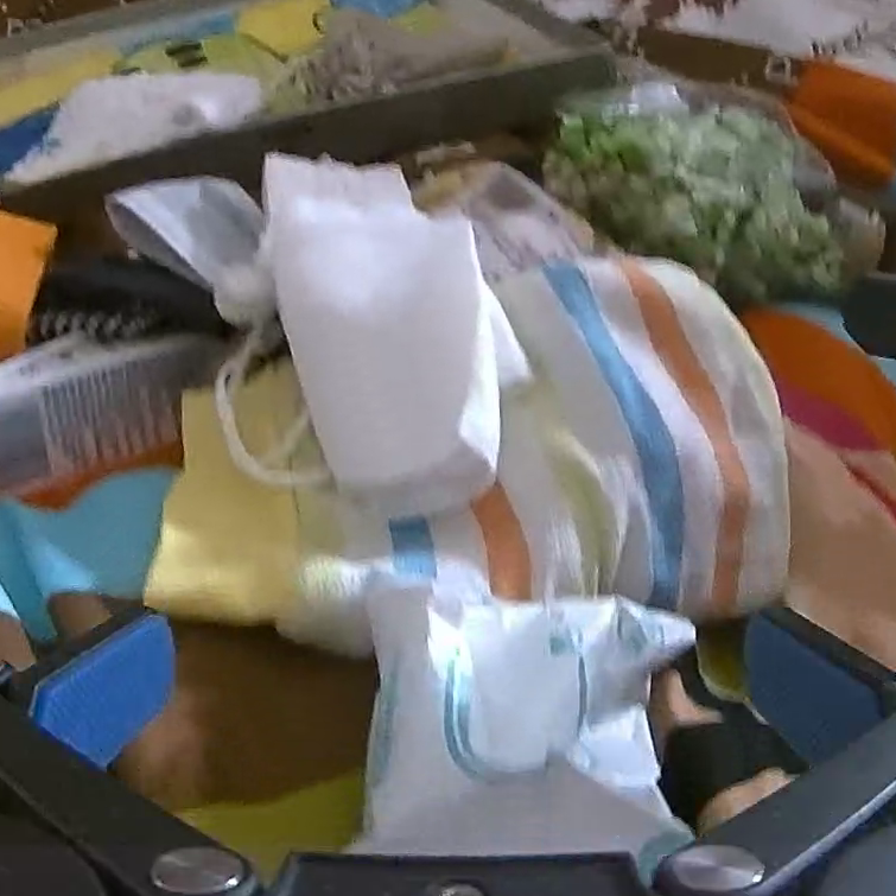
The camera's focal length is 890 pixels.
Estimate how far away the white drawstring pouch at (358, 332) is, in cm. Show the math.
Physical size ≈ 9.2 cm
Endpoints: (218, 293), (523, 379)
Size in pixels = √((523 − 218)² + (379 − 293)²) = 317 px
Distance = focal length × physical size ÷ size in pixels = 890 × 9.2 ÷ 317 = 25.8 cm
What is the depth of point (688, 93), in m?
0.400
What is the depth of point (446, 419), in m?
0.226
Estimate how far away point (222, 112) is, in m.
0.388
